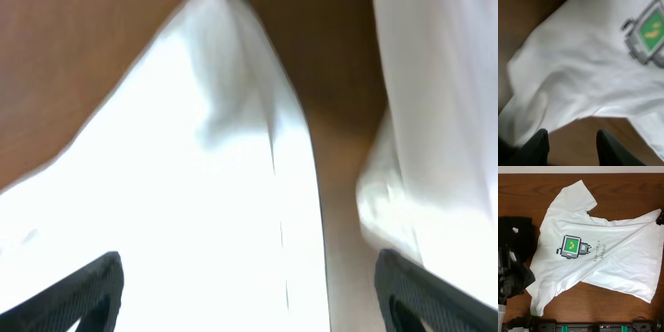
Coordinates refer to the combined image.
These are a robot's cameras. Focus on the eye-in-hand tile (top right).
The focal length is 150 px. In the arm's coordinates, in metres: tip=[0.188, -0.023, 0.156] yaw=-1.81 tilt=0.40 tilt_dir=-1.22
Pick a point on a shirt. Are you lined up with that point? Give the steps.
Shirt: pixel (599, 79)
Going straight down, the gripper lands at: (538, 81)
Gap right in the image ≈ 0.113 m
Gap up in the image ≈ -0.002 m
Image right, in the arm's axes = (cos(yaw), sin(yaw)) = (cos(-1.81), sin(-1.81)) = (-0.237, -0.972)
Image up, in the arm's axes = (-sin(yaw), cos(yaw)) = (0.972, -0.237)
Move = gap right * image right + gap up * image up = 0.113 * (-0.237, -0.972) + (-0.002) * (0.972, -0.237) = (-0.029, -0.109) m
Goal = tip + move = (0.188, -0.023) + (-0.029, -0.109) = (0.159, -0.132) m
Distance to move = sqrt((-0.029)^2 + (-0.109)^2) = 0.113 m
Lined up (within 0.02 m)? 0.113 >= 0.02, so no
